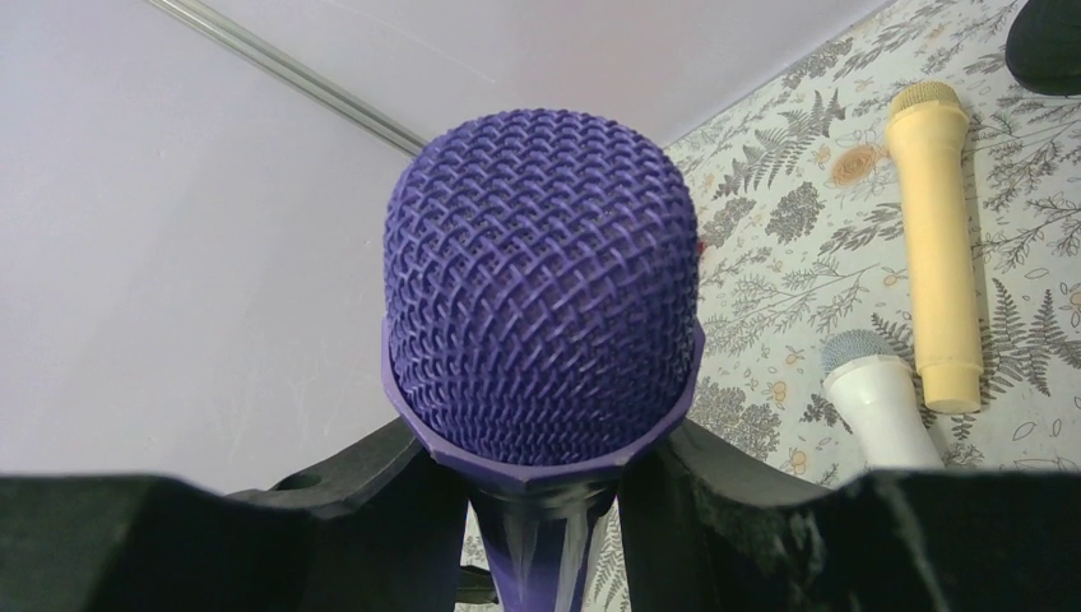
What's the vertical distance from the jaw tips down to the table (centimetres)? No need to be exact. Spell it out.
twenty-seven centimetres
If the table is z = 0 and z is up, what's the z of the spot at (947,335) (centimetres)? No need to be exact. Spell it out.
three centimetres
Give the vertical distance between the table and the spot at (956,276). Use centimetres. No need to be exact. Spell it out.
three centimetres
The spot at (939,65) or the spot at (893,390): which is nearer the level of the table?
the spot at (939,65)
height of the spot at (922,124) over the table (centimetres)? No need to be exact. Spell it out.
four centimetres
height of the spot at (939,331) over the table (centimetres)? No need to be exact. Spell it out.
three centimetres
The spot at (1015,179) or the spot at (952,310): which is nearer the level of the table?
the spot at (1015,179)
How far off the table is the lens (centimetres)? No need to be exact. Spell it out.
thirty-three centimetres
